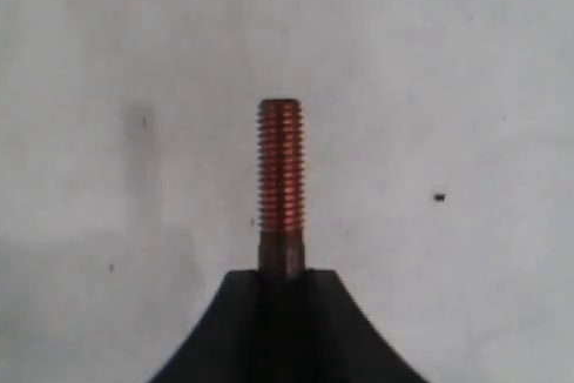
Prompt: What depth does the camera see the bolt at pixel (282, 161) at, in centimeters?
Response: 11.4 cm

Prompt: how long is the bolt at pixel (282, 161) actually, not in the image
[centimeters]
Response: 3.4 cm

